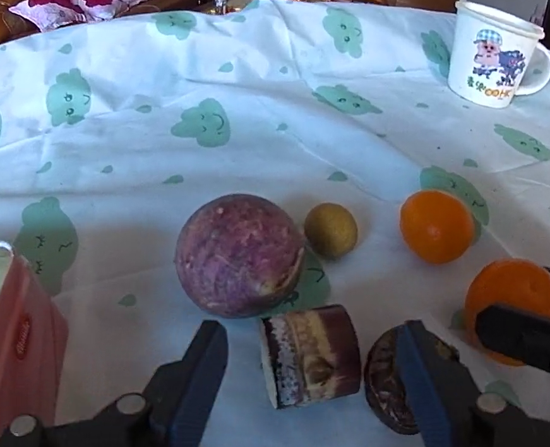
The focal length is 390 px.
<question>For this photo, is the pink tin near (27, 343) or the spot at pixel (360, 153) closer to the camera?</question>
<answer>pink tin near (27, 343)</answer>
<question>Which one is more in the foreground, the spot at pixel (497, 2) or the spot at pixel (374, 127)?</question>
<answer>spot at pixel (374, 127)</answer>
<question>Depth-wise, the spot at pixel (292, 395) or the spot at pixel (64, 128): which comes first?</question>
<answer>spot at pixel (292, 395)</answer>
